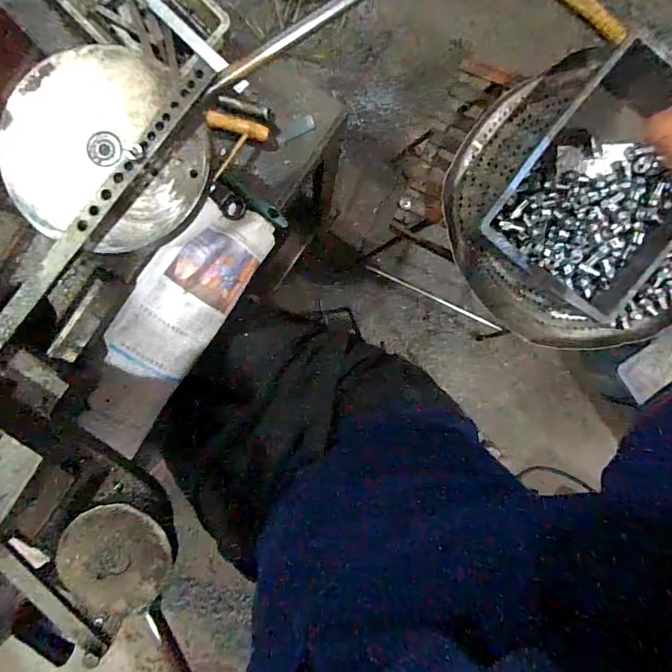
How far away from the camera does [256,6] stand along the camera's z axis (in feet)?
4.228

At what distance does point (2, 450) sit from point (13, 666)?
1.279m

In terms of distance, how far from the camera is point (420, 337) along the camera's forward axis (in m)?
1.301

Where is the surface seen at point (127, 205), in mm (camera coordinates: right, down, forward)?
(-193, -121, 383)

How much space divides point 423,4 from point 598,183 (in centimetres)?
109.9

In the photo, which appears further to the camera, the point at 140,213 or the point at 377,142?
the point at 377,142

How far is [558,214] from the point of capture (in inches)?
21.57

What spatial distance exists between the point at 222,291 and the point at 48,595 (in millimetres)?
344

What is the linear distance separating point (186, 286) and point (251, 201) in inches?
5.34

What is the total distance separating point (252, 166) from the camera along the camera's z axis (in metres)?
0.527

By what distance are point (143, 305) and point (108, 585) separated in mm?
287

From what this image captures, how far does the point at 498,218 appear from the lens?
54.9 cm

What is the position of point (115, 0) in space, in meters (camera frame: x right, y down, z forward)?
(-0.269, -0.410, 0.501)

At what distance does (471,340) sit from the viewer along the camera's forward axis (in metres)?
1.316

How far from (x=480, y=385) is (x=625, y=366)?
370 mm

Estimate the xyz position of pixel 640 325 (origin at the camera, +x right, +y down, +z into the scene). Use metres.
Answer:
(0.423, -0.016, 0.609)

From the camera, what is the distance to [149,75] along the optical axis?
39.1cm

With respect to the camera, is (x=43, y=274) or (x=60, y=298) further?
(x=60, y=298)

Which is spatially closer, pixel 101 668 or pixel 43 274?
pixel 43 274

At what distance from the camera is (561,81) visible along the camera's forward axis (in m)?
0.586

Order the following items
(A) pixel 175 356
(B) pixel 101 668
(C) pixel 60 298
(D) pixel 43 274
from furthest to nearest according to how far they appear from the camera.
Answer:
(B) pixel 101 668 → (A) pixel 175 356 → (C) pixel 60 298 → (D) pixel 43 274

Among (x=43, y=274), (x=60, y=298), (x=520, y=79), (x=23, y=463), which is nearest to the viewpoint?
(x=23, y=463)

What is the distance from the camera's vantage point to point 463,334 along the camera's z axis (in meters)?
1.314
